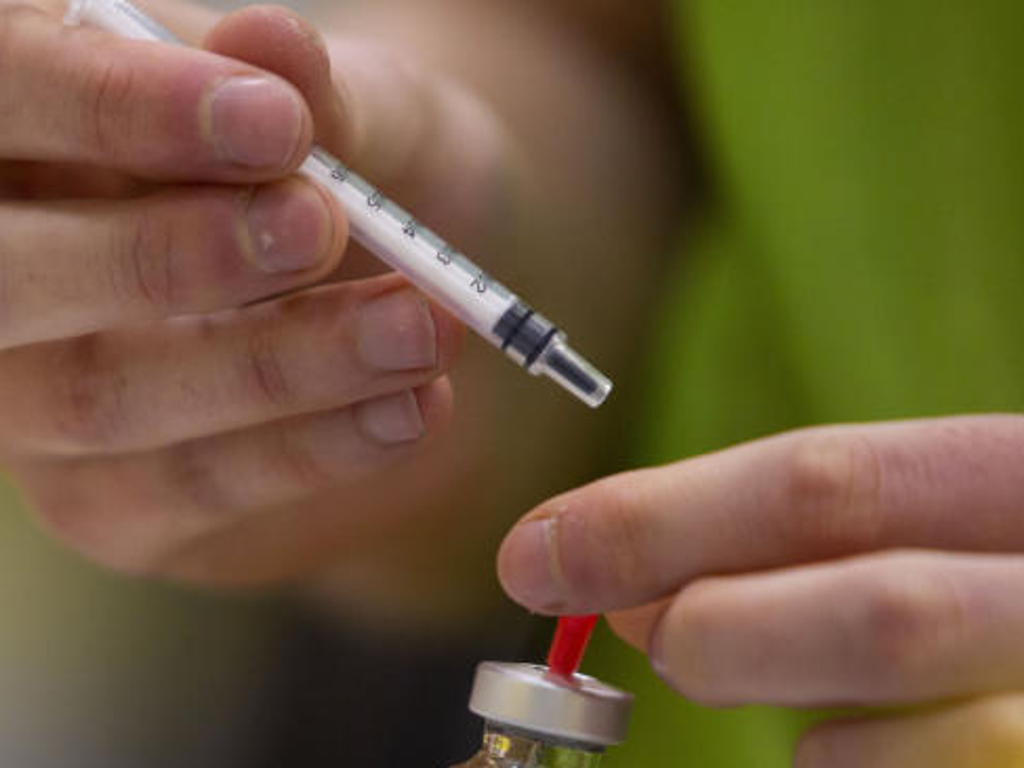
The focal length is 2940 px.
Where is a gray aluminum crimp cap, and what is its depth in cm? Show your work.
Pixel: (551, 703)
Edges: (474, 686), (627, 718)
Apparent size = sqrt((627 - 474)**2 + (718 - 686)**2) = 156 px
Physical size ~ 2.0 cm
Depth = focal length * physical size / apparent size = 2940 * 2.0 / 156 = 37.7 cm
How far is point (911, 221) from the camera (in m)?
0.540
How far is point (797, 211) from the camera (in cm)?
55.3
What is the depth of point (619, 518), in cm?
36.2
